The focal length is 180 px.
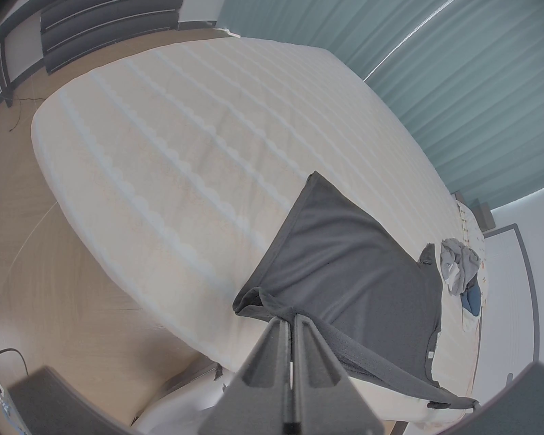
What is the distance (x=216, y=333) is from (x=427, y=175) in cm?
117.1

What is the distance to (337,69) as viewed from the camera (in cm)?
76.6

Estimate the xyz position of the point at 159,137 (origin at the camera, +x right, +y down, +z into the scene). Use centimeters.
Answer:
(-17.2, -12.1, 23.4)

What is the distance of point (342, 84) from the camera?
2.179 ft

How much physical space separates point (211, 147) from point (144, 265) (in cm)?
19.2

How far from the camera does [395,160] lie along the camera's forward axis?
0.579 m

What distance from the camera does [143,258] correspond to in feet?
0.582

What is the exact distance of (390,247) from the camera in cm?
35.2

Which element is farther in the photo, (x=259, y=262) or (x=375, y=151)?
(x=375, y=151)

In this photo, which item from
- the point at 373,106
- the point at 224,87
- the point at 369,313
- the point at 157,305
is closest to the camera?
the point at 157,305

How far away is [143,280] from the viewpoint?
17.1 centimetres

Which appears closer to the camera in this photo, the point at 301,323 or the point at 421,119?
the point at 301,323

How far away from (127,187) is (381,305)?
46.1cm

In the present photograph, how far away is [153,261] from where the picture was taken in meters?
0.180

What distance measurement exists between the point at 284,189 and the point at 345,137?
30.0 cm

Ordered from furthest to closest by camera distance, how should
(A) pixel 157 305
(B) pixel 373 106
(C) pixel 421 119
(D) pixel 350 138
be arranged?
(C) pixel 421 119 → (B) pixel 373 106 → (D) pixel 350 138 → (A) pixel 157 305

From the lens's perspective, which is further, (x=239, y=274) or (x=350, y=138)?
(x=350, y=138)

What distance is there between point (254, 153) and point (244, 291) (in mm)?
218

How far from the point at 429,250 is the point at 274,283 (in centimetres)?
54.5

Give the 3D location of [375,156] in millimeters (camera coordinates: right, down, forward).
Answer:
(327, -202, 497)

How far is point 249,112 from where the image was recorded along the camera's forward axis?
0.330m

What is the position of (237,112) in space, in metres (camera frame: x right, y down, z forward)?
(-0.070, -0.204, 0.316)

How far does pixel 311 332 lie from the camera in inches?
2.78
